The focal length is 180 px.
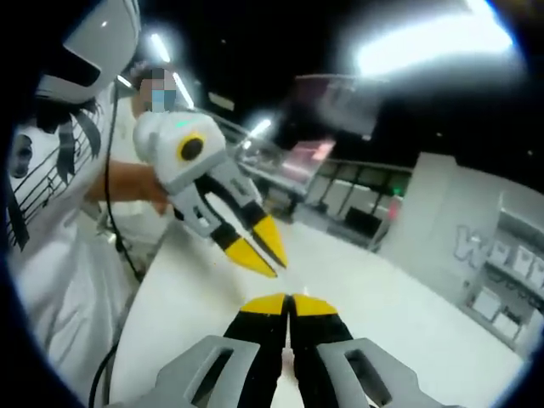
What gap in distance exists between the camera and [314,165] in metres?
0.724

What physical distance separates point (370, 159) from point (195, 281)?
15.956 ft

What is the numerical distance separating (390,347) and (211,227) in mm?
264

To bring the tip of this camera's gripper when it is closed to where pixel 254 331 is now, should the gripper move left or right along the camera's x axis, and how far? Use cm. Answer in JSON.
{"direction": "left", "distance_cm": 2.4}

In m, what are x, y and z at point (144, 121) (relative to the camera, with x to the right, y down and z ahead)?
(-0.133, -0.086, 0.116)

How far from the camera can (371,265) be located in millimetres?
631

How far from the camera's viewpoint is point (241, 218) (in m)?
0.164

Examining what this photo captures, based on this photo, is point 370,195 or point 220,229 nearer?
point 220,229

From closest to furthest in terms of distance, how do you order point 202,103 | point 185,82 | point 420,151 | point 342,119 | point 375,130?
point 375,130
point 342,119
point 420,151
point 185,82
point 202,103

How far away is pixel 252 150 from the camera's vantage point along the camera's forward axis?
5.159 metres

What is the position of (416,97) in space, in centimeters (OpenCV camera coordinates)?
(191.9, -167.5, 168.4)

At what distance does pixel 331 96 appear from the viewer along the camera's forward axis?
71.7cm

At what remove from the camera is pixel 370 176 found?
4247 millimetres

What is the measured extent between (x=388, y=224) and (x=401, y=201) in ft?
1.654

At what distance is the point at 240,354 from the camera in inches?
1.78

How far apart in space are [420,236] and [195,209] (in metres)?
3.151

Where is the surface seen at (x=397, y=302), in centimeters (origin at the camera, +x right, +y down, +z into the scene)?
(27.6, 22.1, 33.6)

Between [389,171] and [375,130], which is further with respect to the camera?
[389,171]

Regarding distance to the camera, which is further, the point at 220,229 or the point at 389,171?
the point at 389,171

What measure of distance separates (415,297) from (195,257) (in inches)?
25.84

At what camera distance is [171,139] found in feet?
0.388

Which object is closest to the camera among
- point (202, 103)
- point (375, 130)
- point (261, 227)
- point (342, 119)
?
point (261, 227)

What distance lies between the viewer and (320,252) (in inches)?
18.49

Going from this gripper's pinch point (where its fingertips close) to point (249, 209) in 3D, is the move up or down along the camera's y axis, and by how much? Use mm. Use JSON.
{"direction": "up", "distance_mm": 58}

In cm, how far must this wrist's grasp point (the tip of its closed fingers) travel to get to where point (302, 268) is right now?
18.9

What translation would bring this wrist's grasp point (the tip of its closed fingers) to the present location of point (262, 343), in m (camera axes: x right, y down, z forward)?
(-0.020, -0.005, -0.072)

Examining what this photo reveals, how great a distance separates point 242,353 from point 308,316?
0.041 m
